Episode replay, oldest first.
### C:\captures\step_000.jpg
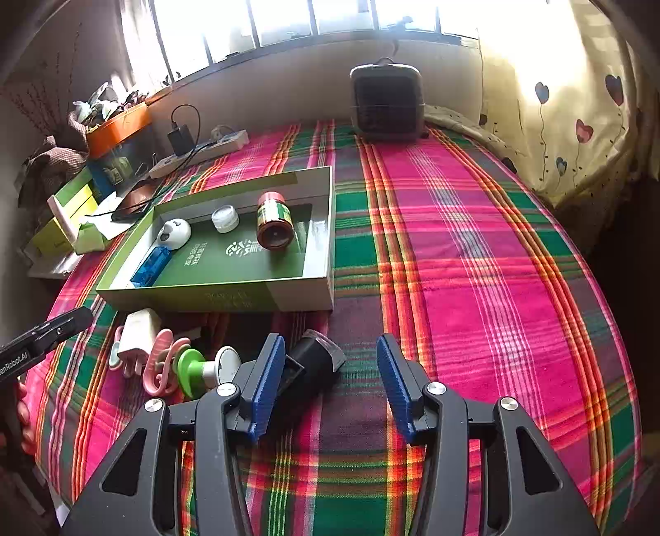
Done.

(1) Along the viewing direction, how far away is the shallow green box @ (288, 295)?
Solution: The camera is 16.1 cm from the shallow green box @ (288, 295).
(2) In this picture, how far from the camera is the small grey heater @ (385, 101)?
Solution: Depth: 31.2 cm.
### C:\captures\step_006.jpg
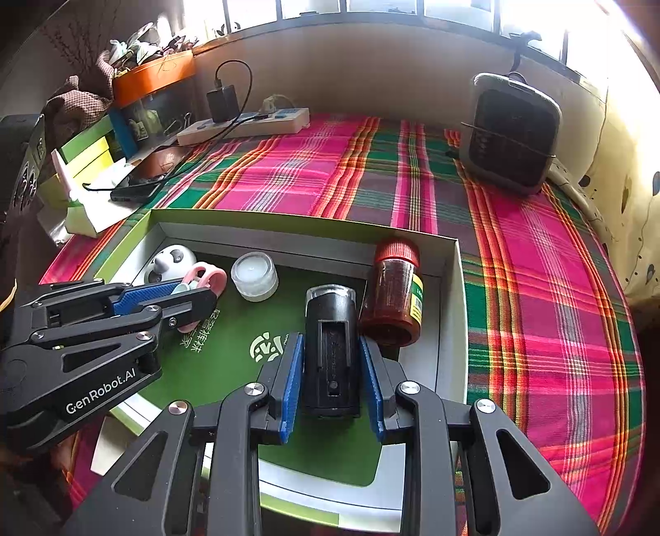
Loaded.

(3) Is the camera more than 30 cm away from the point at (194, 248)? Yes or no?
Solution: no
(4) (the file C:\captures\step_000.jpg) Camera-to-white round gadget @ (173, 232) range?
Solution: Close to 24.3 cm.
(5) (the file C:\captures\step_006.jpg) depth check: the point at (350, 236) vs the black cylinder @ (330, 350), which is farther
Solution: The point at (350, 236) is deeper.
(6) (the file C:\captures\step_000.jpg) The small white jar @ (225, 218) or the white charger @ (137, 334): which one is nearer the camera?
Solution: Looks like the white charger.
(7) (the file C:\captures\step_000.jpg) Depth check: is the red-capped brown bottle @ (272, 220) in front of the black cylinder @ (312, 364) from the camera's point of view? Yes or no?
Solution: no
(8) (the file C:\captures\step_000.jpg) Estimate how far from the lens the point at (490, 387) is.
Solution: It's roughly 11.7 cm from the lens.
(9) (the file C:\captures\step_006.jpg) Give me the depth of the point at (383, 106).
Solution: Estimated at 38.7 cm.
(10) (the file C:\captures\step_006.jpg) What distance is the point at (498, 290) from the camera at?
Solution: Somewhere near 15.1 cm.
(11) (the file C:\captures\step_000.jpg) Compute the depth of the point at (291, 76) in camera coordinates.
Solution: The point at (291, 76) sits about 44.8 cm away.
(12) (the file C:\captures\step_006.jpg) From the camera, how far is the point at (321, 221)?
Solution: 14.8 cm or so.
